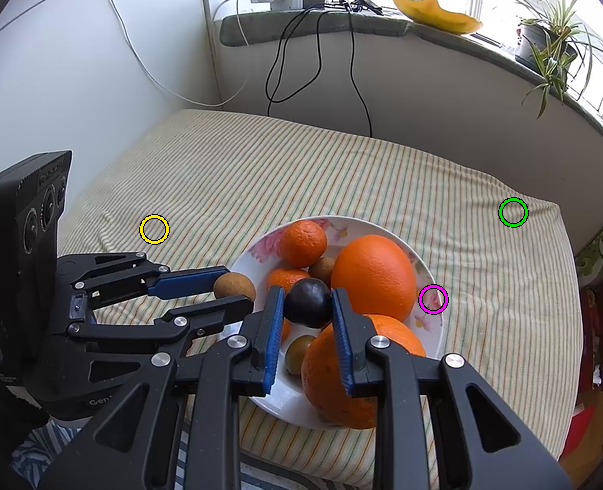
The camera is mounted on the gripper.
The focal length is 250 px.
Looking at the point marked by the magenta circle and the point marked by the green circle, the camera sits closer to the point marked by the magenta circle.
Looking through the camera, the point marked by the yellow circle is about 10.5 inches away.
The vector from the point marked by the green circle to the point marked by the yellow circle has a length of 19.0 inches.
